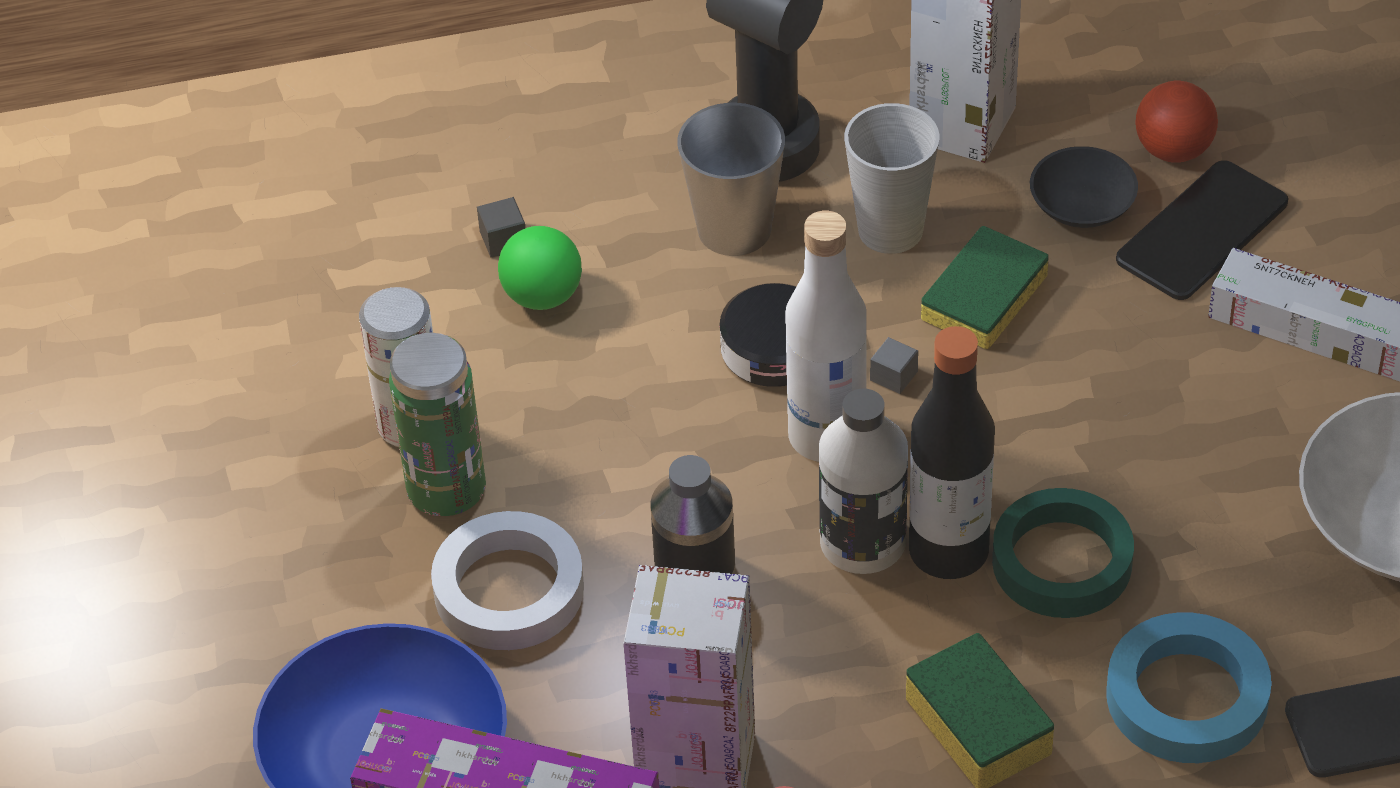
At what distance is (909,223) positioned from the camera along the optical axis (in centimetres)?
269.4

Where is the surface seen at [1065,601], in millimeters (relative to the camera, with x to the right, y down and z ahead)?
(267, 151, 2462)

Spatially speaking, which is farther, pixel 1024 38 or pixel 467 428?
pixel 1024 38

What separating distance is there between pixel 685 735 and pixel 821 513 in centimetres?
25.1

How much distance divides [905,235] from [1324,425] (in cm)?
38.1

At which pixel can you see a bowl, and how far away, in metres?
[349, 694], 2.446 metres

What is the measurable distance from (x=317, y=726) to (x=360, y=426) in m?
0.288

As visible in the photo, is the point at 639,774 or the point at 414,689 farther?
the point at 414,689

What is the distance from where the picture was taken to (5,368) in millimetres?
2673

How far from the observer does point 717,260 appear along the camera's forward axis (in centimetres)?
272.3

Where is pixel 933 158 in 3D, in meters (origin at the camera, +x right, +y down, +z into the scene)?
(0.184, -0.185, 2.651)

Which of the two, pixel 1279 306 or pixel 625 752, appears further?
pixel 1279 306

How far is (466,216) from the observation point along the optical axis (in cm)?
276.5

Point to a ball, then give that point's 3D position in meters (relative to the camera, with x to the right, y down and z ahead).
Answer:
(539,267), at (-0.126, -0.099, 2.645)

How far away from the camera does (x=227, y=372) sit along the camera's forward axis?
2662 millimetres

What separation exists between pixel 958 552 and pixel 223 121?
0.778 m

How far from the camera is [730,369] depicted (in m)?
2.640

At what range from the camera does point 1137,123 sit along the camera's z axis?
2.756 m

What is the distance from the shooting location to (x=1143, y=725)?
2383 mm
